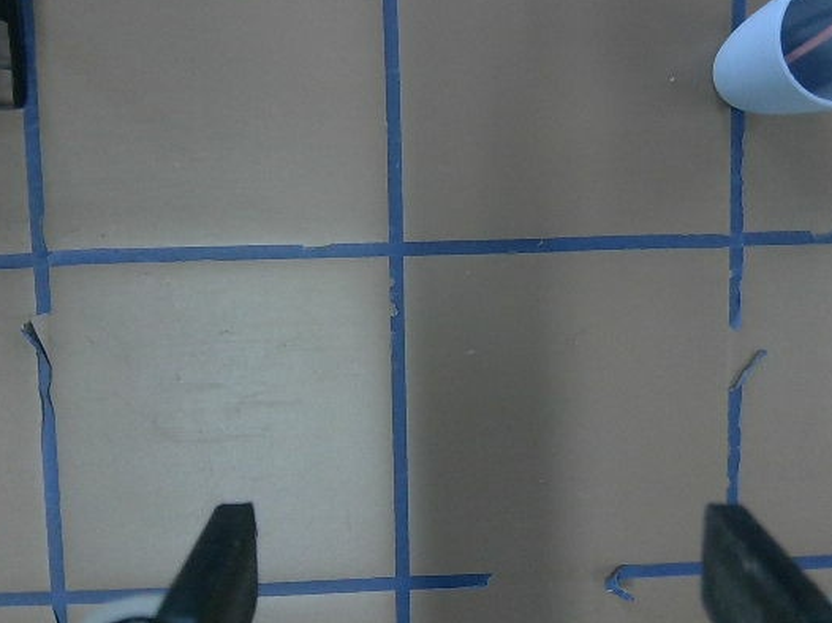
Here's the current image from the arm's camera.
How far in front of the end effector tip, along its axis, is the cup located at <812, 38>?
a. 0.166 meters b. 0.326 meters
b
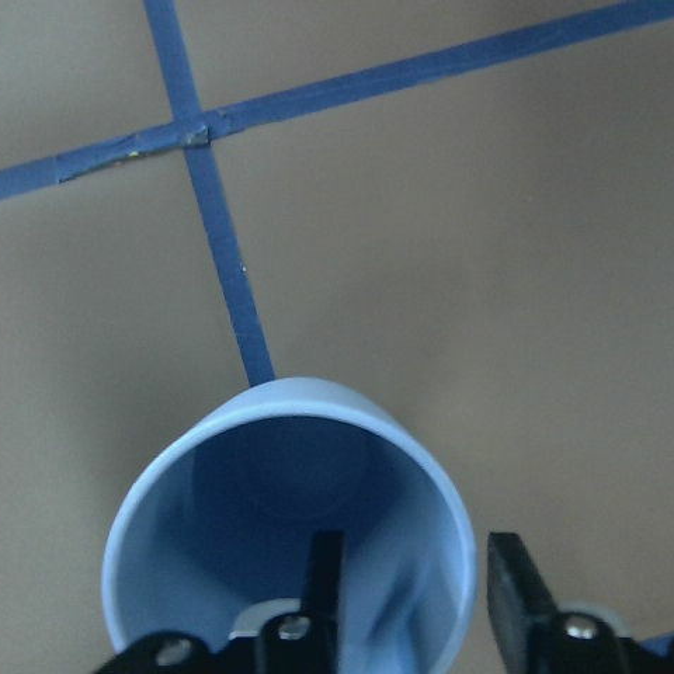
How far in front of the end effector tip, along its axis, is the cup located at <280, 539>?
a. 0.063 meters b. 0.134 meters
a
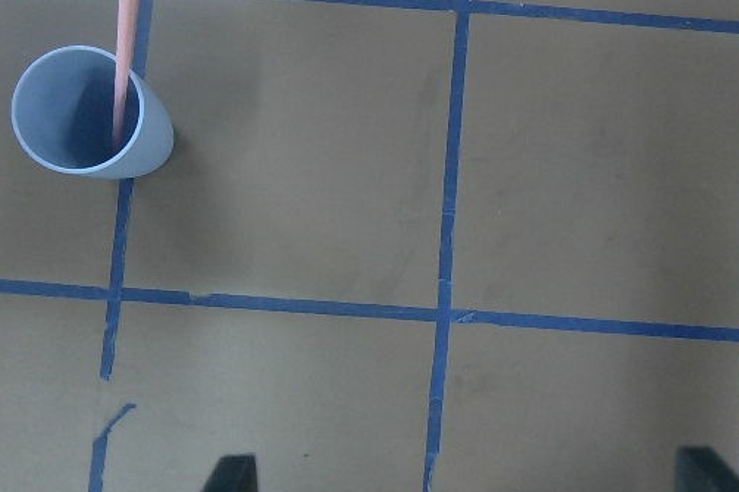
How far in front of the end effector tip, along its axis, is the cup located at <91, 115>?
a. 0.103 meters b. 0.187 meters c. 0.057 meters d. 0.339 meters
d
